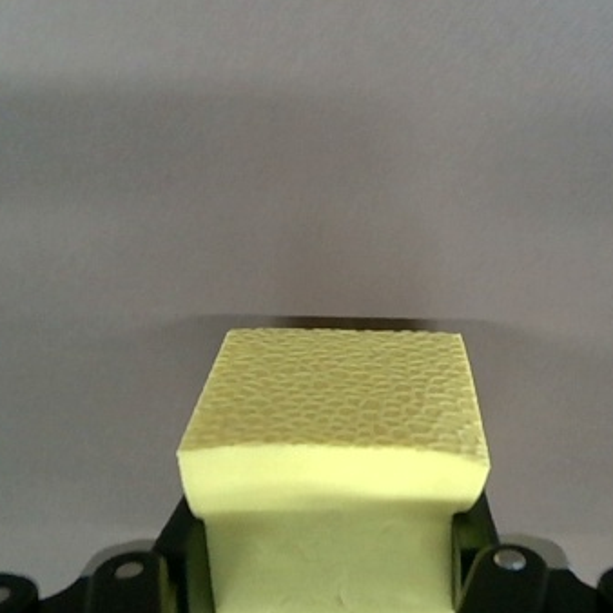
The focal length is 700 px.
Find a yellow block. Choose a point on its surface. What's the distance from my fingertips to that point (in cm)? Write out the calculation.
Where the fingertips would meet: at (337, 499), depth ≈ 16.4 cm
Yellow block: at (332, 450), depth ≈ 12.6 cm
Ahead = object depth - fingertip depth = 12.6 - 16.4 = -3.8 cm
Right of the fingertips ≈ 0.2 cm
Down from the fingertips ≈ -2.3 cm
Straight-line distance = √(ahead² + right² + down²) = √((-3.8)² + 0.2² + (-2.3)²) = 4.4 cm
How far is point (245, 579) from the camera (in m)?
0.13
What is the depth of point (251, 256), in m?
0.20
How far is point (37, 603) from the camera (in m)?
0.11
